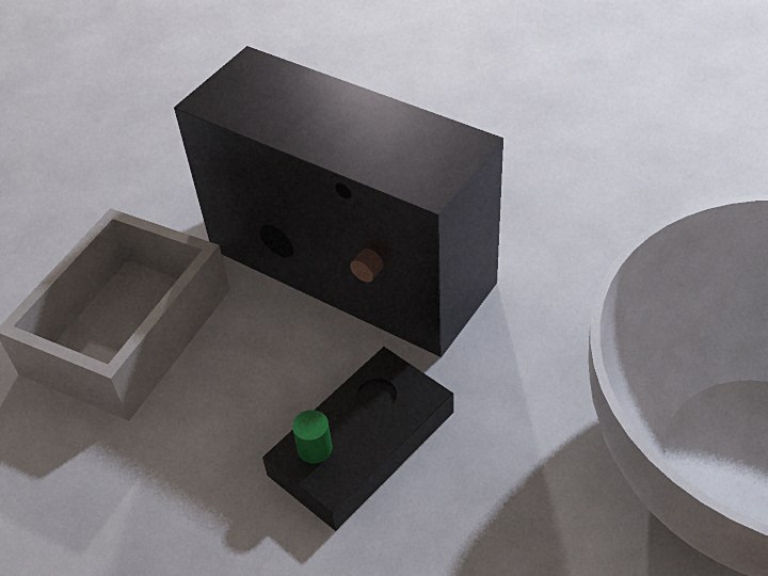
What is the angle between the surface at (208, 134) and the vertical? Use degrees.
0°
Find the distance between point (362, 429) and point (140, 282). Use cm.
21 centimetres
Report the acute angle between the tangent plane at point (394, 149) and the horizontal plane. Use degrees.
0°
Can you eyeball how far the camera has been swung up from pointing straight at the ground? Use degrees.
42°
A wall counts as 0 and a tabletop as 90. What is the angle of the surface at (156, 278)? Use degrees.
90°
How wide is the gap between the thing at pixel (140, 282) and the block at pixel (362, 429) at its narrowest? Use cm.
10 centimetres
